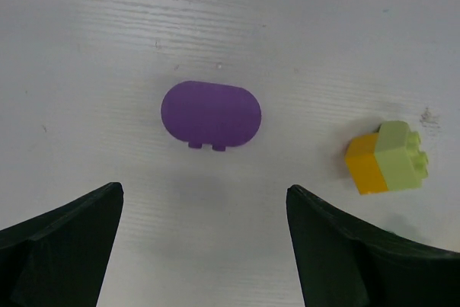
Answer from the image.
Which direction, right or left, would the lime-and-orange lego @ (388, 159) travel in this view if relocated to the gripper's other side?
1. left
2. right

1.

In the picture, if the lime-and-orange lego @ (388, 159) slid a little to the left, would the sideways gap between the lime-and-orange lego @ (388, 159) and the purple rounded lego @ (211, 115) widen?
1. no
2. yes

1.

